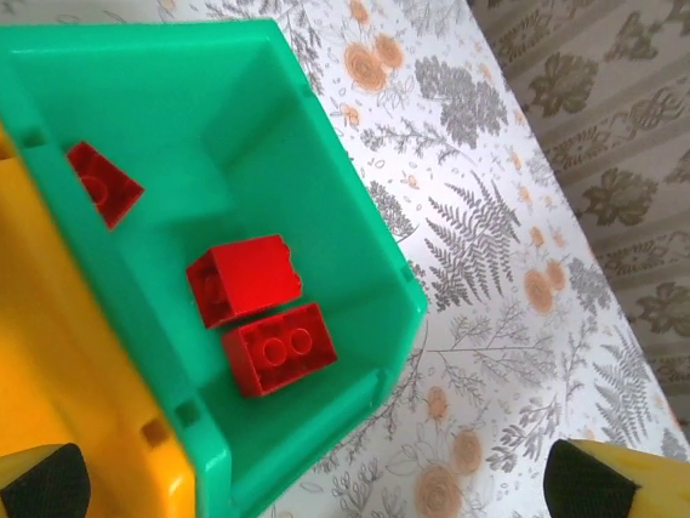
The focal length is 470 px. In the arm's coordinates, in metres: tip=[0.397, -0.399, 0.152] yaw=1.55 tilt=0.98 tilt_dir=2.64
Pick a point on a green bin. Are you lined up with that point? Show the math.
Green bin: at (314, 182)
Spot straight below the gripper: (212, 469)
Offset right in the image ~ 0.045 m
Offset up in the image ~ 0.118 m
Image right, in the arm's axes = (cos(yaw), sin(yaw)) = (cos(1.55), sin(1.55)) = (0.021, 1.000)
Image up, in the arm's axes = (-sin(yaw), cos(yaw)) = (-1.000, 0.021)
Move = offset right * image right + offset up * image up = 0.045 * (0.021, 1.000) + 0.118 * (-1.000, 0.021) = (-0.117, 0.047) m
Goal = tip + move = (0.397, -0.399) + (-0.117, 0.047) = (0.280, -0.352) m
Length of the move = sqrt((-0.117)**2 + 0.047**2) = 0.126 m
Lined up (within 0.02 m)? 0.126 >= 0.02, so no
